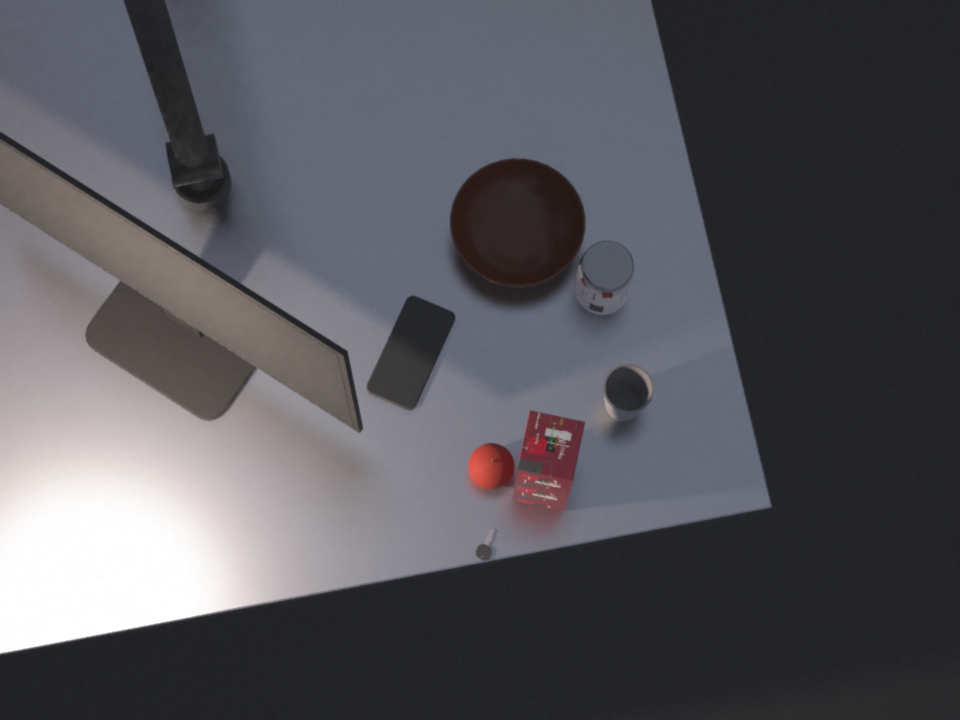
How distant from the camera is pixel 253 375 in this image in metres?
2.511

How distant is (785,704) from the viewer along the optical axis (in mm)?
3120

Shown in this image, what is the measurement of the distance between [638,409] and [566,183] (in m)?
0.335

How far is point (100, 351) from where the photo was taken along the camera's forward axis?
2.507 metres

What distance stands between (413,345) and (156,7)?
1.974 ft

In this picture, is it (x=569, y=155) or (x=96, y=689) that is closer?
(x=569, y=155)

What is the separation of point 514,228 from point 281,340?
0.520 metres

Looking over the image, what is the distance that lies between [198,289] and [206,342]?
34.3 cm

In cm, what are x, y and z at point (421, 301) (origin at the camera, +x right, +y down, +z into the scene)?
(-7.8, -7.8, 253.3)

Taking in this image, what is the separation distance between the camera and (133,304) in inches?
99.39

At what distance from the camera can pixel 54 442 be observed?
2483 mm

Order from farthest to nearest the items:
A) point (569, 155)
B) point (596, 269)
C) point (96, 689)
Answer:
point (96, 689), point (569, 155), point (596, 269)

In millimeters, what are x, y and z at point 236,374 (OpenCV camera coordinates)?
(-322, 19, 2501)

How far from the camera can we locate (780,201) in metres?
3.355

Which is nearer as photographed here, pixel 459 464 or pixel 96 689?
pixel 459 464

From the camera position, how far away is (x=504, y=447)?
2448 millimetres

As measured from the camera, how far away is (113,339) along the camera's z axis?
8.239 ft
